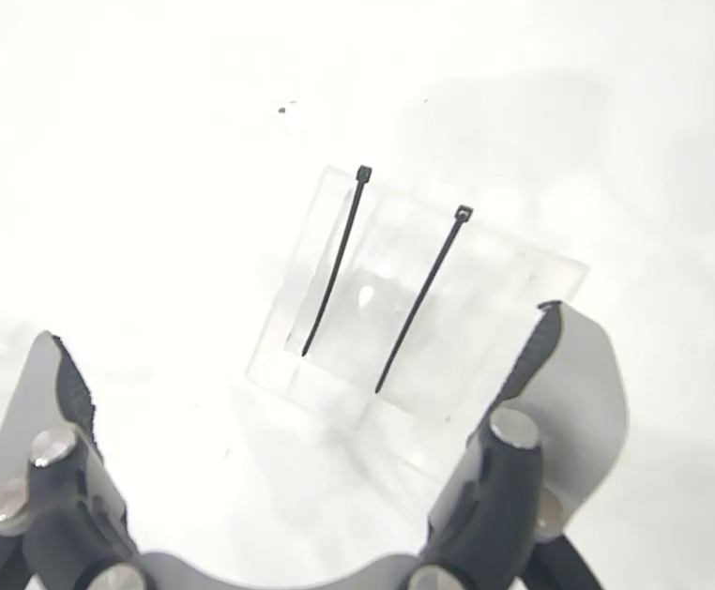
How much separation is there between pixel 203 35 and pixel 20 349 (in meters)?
0.22

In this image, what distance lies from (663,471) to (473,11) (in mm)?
196

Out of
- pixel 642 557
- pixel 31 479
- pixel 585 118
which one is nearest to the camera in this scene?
pixel 31 479

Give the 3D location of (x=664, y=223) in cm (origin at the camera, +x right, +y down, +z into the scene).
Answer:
(10.9, -2.5, 17.5)

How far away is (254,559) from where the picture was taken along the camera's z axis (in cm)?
23.0

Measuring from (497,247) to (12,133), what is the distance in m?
0.26

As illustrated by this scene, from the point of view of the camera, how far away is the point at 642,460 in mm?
190

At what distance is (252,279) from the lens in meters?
0.20

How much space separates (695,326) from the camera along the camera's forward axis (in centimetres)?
17.9

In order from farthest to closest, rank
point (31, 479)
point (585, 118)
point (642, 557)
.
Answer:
1. point (642, 557)
2. point (585, 118)
3. point (31, 479)

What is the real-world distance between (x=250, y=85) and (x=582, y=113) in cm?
13.3

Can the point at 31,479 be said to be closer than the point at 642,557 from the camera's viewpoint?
Yes

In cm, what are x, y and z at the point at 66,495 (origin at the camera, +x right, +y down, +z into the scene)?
(-5.1, 3.6, 6.5)

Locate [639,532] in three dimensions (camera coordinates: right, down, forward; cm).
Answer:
(11.7, 10.1, 19.5)

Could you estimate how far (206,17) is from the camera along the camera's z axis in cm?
18.7

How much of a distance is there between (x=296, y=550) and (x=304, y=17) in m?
0.26

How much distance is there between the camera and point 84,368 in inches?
9.09

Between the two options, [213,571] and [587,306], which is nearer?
[587,306]

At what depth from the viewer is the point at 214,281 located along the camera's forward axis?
8.17 inches

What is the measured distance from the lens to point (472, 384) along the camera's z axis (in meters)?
0.20

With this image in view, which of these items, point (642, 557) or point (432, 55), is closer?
point (432, 55)

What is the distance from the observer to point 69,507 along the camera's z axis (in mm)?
63

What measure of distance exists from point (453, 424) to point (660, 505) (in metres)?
0.09
